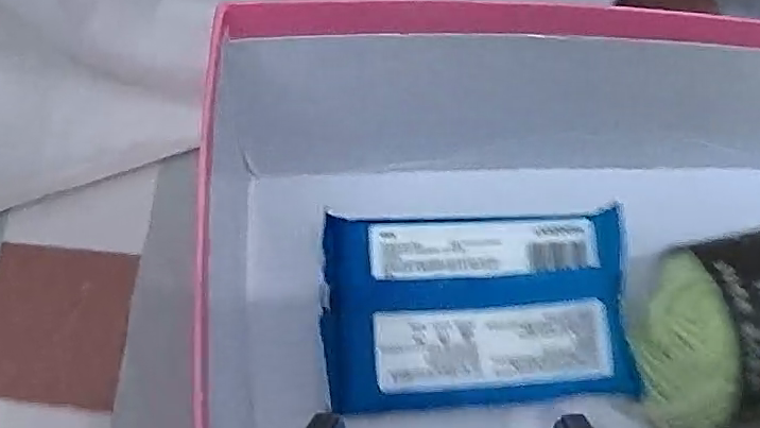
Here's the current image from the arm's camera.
**Question:** If a sheet were pulled sideways across the picture so it covered the green yarn ball at (685,343) before the blue wipes pack at (501,309), which side would it come from, left or right?
**Answer:** Right.

**Question:** To move the view from the blue wipes pack at (501,309) over to the green yarn ball at (685,343), should the frame pan left or right?
**Answer:** Right.

